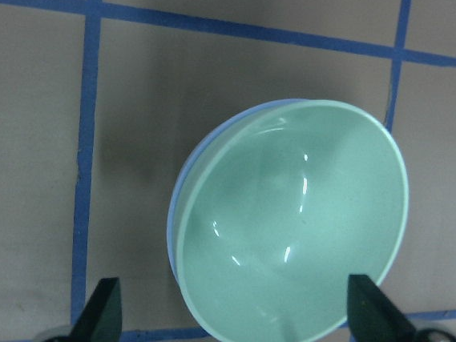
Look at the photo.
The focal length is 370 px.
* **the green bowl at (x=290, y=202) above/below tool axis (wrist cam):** 0.5 centimetres up.
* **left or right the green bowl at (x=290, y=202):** Right.
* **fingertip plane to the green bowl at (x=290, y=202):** 12.3 centimetres.
